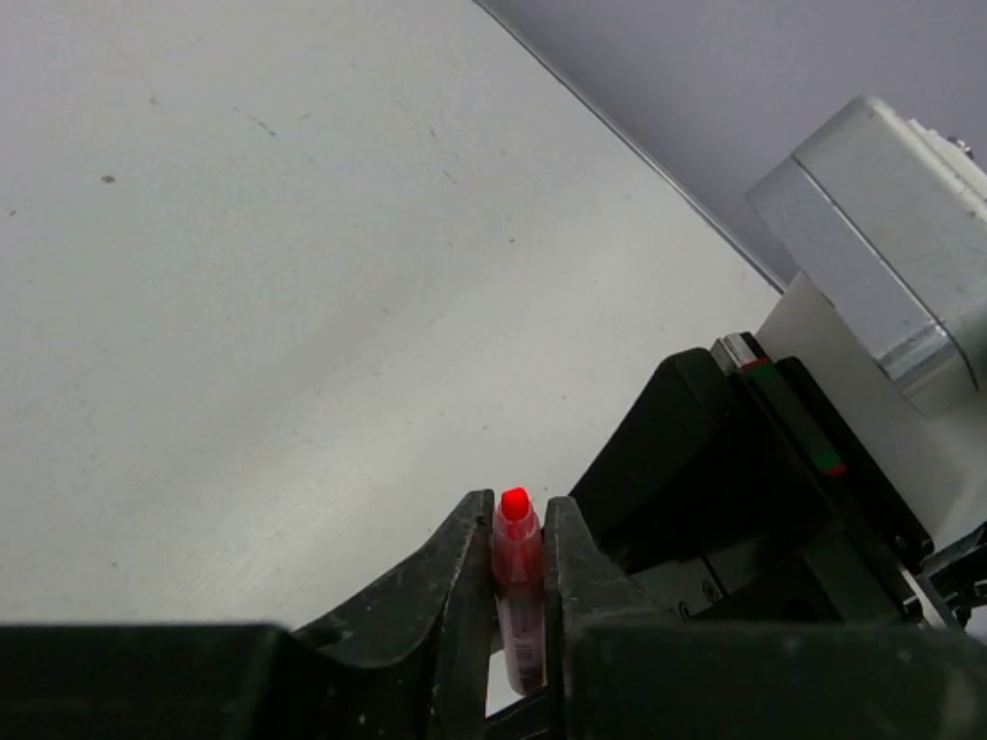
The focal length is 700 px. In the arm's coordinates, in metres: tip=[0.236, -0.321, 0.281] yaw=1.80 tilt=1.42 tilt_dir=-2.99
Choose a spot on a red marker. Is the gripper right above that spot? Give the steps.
Red marker: pixel (516, 555)
Where the gripper would land: (318, 694)
Offset right in the picture ≈ -0.007 m (measured parallel to the ground, though from here the point appears right of the landing spot)
Offset up in the picture ≈ -0.015 m (measured parallel to the ground, though from here the point appears above the landing spot)
Picture right, in the arm's axes = (cos(yaw), sin(yaw)) = (cos(1.80), sin(1.80)) = (-0.227, 0.974)
Picture up, in the arm's axes = (-sin(yaw), cos(yaw)) = (-0.974, -0.227)
Move = offset right × picture right + offset up × picture up = -0.007 × (-0.227, 0.974) + (-0.015) × (-0.974, -0.227) = (0.016, -0.003) m
Target = tip + move = (0.236, -0.321) + (0.016, -0.003) = (0.252, -0.324) m
Distance to move = √(0.016² + (-0.003)²) = 0.016 m
Lined up (within 0.02 m)? 0.016 < 0.02, so yes
